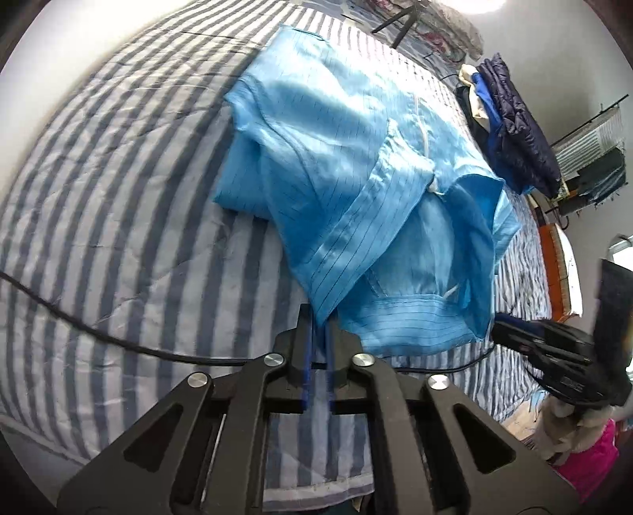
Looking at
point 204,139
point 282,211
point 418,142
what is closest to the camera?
point 282,211

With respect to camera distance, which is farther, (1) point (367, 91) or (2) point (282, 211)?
(1) point (367, 91)

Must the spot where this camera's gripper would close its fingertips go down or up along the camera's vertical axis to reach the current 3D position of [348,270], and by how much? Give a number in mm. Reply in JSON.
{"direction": "up", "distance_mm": 26}

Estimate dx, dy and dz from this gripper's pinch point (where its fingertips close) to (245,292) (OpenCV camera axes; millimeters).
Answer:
(-44, -10, 12)

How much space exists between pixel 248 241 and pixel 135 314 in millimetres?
85

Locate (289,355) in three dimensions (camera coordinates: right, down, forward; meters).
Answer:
(-0.011, 0.037, 0.082)

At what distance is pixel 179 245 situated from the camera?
0.425 ft

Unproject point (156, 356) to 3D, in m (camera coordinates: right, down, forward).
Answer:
(-0.092, 0.059, 0.106)

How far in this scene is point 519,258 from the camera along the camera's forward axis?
1.168 ft

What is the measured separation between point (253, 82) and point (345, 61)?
10.6 cm

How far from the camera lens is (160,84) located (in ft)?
0.474

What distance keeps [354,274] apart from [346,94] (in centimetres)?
14.2

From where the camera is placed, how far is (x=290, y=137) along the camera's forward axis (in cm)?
12.7

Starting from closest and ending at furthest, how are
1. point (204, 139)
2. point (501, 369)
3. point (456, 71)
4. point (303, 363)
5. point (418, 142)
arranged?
point (303, 363), point (204, 139), point (418, 142), point (501, 369), point (456, 71)

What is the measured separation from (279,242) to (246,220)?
0.026 metres

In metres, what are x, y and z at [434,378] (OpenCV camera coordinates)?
(0.038, 0.041, 0.066)

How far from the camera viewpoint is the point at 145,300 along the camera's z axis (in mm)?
112

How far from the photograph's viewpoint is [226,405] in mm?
62

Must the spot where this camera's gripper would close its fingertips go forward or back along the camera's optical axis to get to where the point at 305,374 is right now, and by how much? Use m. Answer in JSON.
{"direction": "back", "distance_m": 0.058}

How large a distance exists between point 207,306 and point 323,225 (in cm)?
8.1

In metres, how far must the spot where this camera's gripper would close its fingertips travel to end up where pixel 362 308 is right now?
0.025

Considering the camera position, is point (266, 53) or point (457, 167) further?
point (457, 167)

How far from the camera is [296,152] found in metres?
0.125

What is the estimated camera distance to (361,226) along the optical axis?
0.406 ft

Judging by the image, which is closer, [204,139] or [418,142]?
[204,139]

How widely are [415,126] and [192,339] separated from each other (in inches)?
9.78

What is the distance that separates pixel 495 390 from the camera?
0.228m
